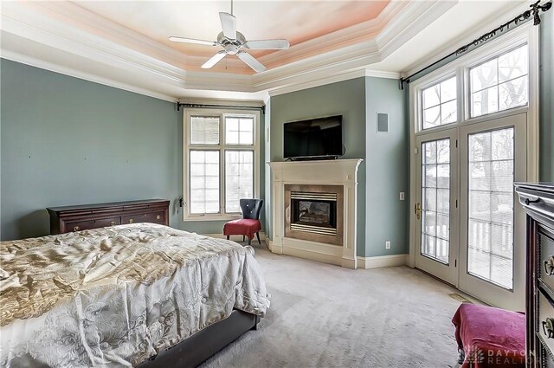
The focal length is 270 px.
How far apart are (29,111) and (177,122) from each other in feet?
7.58

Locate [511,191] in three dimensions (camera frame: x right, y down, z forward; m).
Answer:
(2.34, 0.08, 2.65)

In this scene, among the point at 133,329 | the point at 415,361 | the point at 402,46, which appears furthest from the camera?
the point at 402,46

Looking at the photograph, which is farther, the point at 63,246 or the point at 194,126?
the point at 194,126

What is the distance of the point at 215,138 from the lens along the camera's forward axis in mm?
5695

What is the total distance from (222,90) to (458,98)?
374 centimetres

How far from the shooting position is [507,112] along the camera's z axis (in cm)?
265

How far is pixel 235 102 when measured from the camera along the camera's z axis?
5.66m

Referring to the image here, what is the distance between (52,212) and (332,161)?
4013 millimetres

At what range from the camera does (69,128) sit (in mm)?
4004

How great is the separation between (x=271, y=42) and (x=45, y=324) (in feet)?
9.81

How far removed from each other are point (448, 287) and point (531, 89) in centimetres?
235

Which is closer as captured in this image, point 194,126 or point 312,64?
point 312,64

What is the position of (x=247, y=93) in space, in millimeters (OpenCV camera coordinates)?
(-581, -1751, 5176)

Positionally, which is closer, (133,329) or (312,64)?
(133,329)

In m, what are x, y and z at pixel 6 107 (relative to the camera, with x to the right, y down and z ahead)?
(-3.48, -0.98, 3.43)

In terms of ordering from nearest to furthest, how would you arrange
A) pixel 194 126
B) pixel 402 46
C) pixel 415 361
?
pixel 415 361 → pixel 402 46 → pixel 194 126

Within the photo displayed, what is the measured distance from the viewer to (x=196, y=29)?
3801 mm

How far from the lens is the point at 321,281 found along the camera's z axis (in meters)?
3.52

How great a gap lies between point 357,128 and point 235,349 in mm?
3339

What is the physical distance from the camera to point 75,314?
1.27 m

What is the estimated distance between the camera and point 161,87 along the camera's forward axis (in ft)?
15.9

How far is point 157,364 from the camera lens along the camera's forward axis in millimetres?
1580
